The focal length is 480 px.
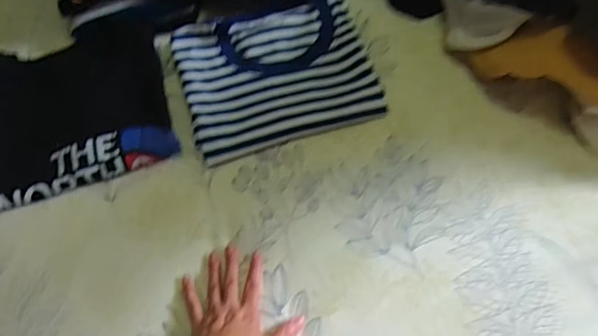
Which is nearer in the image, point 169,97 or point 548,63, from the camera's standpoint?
point 548,63

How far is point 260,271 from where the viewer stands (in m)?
0.587

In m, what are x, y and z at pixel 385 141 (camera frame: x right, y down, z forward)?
(0.121, -0.037, 0.671)

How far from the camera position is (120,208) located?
648 millimetres

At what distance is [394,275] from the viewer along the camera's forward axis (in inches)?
22.66

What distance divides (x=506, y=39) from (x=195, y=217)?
0.495 metres

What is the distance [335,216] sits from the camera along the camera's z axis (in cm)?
62.0

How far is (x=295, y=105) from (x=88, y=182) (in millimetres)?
313

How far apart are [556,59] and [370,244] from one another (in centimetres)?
34.8

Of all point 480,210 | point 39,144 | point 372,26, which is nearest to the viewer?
point 480,210

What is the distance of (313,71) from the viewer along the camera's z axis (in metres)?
0.730

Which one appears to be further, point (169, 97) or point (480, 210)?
point (169, 97)

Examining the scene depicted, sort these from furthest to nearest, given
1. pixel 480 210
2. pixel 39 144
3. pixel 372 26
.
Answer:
pixel 372 26 → pixel 39 144 → pixel 480 210

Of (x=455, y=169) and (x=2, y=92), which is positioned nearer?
(x=455, y=169)

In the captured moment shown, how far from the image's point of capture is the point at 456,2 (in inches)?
28.66

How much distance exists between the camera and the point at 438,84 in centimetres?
72.2

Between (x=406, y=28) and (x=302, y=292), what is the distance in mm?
467

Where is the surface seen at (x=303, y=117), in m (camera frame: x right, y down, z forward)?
(0.007, -0.073, 0.699)

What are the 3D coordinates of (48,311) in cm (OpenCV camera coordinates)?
(-30.5, 17.5, 57.7)

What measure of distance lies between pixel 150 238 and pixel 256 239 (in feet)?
0.460

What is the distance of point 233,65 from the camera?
0.743m

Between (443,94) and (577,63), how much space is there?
17.4cm

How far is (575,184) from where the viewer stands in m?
0.629
